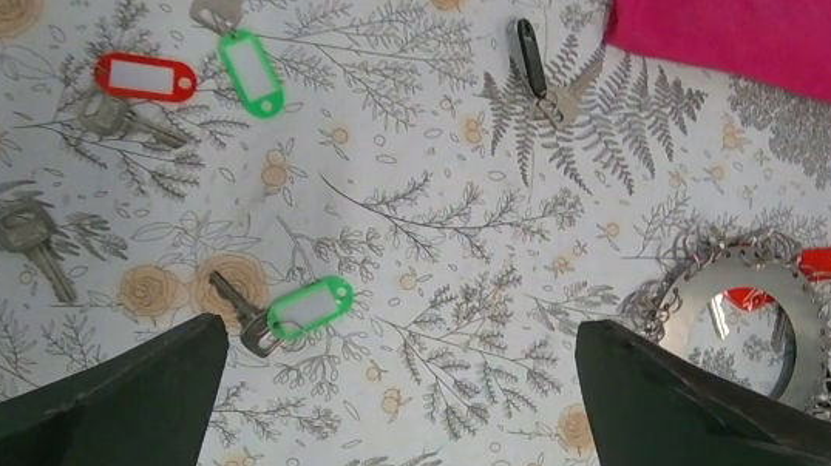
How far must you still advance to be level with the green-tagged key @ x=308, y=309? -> 10.4 centimeters.
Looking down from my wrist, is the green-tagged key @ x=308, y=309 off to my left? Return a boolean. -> True
